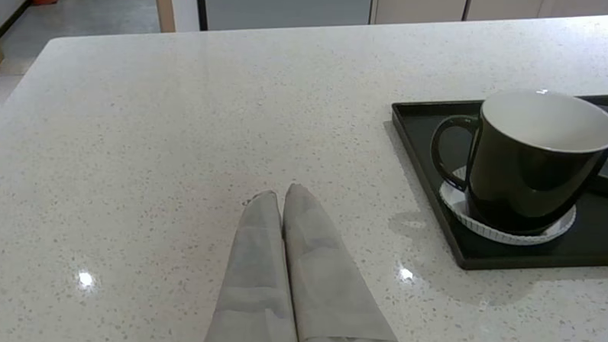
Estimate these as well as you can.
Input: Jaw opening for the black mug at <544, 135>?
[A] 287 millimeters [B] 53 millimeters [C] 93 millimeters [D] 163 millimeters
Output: [C]
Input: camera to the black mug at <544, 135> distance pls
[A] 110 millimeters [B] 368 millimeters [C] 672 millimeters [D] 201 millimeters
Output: [B]
